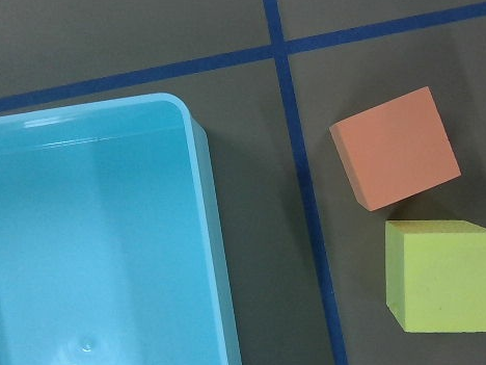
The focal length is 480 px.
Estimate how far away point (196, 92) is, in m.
0.362
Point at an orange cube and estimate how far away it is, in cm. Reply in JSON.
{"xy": [396, 147], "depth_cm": 30.6}
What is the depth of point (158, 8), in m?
0.359
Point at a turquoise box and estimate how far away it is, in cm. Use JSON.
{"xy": [63, 252], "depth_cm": 36.5}
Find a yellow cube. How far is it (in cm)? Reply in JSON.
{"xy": [442, 276], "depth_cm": 31.2}
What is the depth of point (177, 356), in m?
0.370
